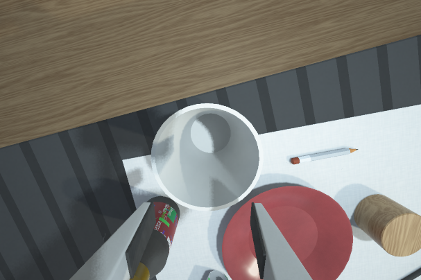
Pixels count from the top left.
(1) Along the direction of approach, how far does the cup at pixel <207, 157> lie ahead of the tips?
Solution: 11.8 centimetres.
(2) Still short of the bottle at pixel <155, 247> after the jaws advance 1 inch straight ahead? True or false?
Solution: True.
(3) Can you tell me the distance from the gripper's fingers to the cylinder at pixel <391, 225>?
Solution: 24.7 centimetres.
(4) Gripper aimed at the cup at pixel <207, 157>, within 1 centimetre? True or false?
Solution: False.
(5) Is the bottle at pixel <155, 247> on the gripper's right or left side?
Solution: Left.
